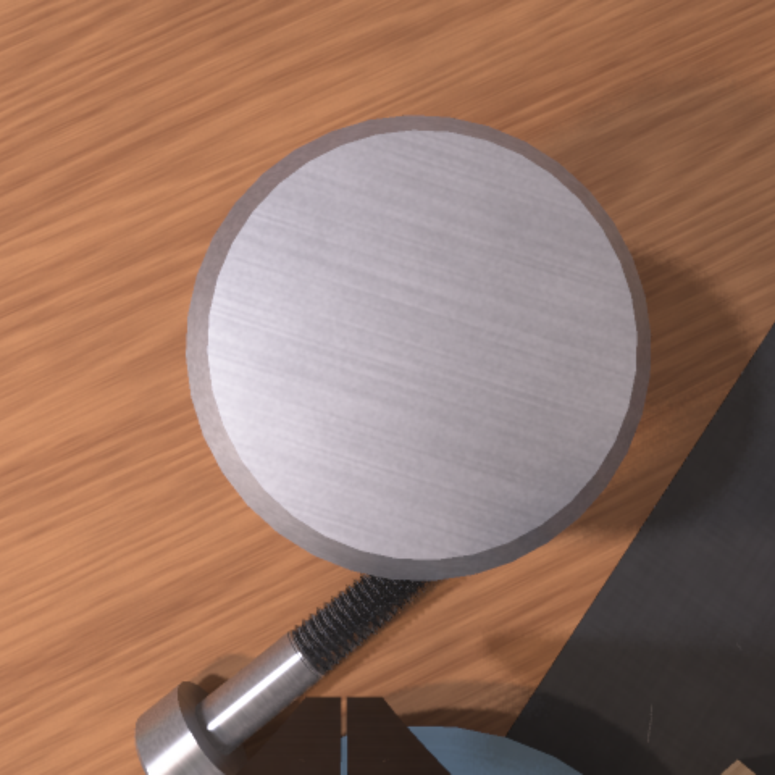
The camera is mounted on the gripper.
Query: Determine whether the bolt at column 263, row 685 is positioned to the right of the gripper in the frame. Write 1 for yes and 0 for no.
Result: 0
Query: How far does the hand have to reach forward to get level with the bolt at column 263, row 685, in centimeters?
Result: roughly 5.4 centimeters
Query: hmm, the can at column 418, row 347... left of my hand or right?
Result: right
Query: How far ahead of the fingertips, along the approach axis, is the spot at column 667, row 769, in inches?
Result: roughly 3.0 inches
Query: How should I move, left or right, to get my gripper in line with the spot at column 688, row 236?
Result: right
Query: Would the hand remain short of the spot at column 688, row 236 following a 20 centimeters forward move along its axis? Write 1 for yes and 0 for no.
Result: 0
